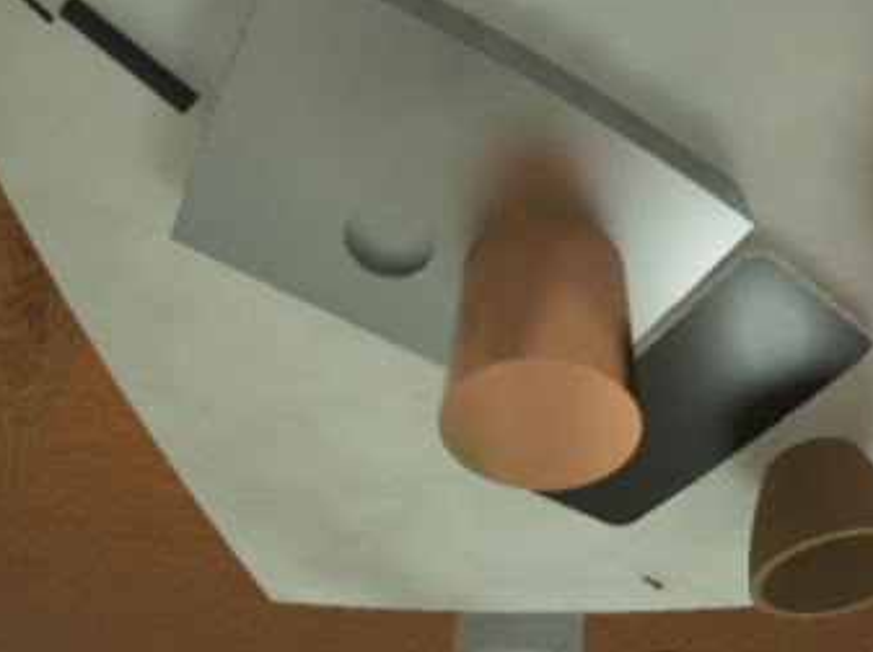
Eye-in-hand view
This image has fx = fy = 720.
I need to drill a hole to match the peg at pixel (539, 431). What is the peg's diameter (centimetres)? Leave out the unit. 5.1
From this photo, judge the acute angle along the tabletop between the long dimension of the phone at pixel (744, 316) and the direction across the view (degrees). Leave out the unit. 60
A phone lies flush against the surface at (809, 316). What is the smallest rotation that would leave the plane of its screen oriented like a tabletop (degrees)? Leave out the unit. 0
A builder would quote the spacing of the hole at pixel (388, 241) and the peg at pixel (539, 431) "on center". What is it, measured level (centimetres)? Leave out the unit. 4.9
